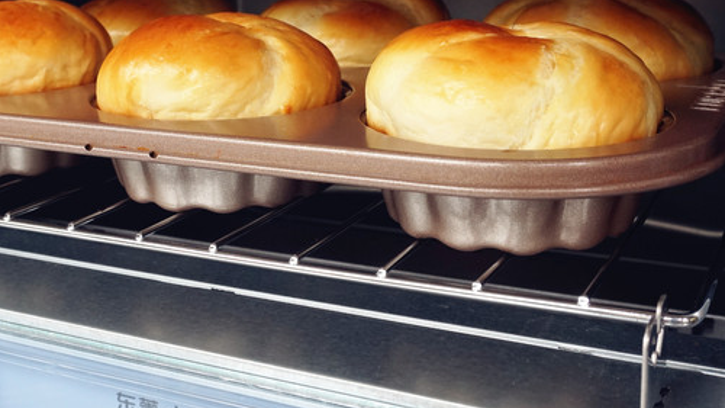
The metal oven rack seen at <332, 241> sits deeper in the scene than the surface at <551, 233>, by 99 millimeters.
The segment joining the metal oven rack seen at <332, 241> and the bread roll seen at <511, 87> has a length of 121 millimeters.
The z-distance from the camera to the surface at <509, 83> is 365 millimeters.
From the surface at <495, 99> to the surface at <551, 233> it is 39 millimeters.
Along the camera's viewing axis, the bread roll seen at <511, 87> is 365 millimeters out.
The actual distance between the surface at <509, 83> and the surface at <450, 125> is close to 19 millimeters.
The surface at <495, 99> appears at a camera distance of 364 millimeters.
